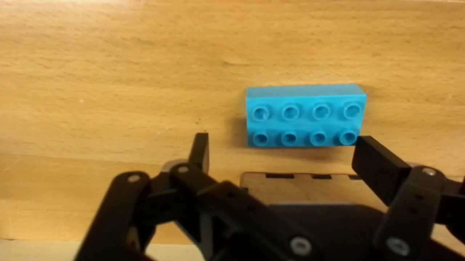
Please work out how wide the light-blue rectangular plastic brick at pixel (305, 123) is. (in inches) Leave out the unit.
1.5

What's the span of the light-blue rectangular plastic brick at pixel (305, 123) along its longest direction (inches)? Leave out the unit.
2.6

